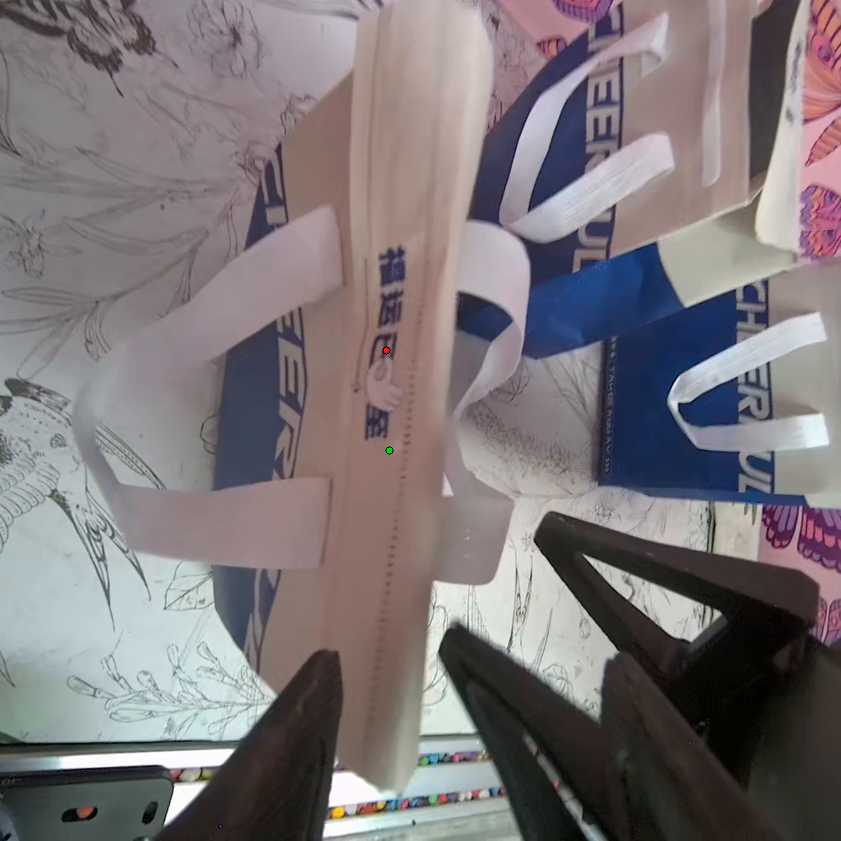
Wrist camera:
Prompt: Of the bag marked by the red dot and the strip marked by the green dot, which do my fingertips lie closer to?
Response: the strip

